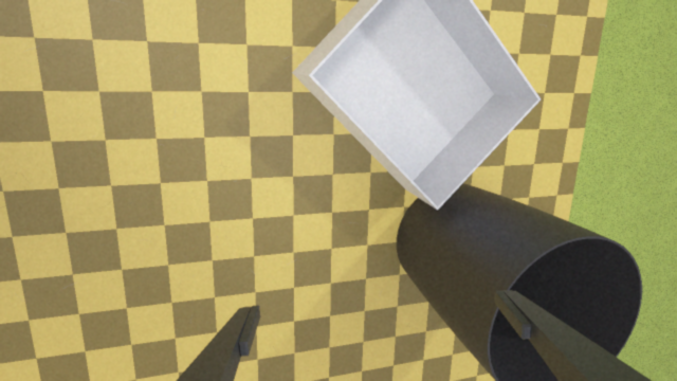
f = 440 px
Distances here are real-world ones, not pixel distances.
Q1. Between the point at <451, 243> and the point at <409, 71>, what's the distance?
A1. about 15.2 cm

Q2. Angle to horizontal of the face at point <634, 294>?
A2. about 90°

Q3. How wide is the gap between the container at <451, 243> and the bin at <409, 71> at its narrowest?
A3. about 1.1 cm

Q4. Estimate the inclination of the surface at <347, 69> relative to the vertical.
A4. about 90°

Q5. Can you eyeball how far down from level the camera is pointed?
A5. about 67°

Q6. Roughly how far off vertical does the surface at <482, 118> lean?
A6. about 0°

